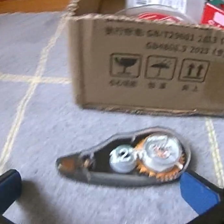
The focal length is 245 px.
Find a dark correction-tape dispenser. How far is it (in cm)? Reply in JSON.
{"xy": [127, 158], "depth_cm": 15.0}
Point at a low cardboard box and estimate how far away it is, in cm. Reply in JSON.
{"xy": [169, 58], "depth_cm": 15.2}
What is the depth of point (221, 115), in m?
0.186
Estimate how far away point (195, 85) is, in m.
0.166
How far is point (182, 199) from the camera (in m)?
0.141
